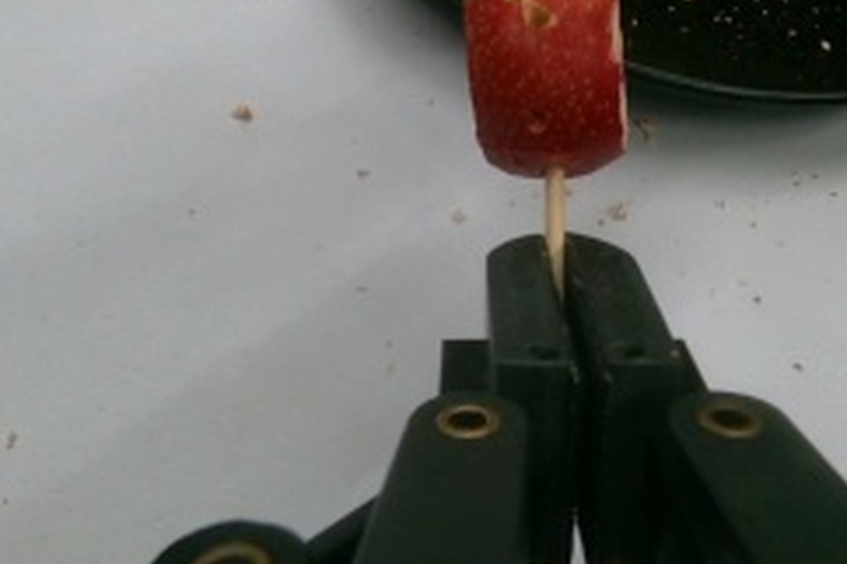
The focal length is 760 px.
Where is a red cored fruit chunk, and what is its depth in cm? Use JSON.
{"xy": [544, 64], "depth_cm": 8.8}
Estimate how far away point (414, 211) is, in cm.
16.7
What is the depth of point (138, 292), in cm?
14.7
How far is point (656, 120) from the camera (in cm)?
19.3
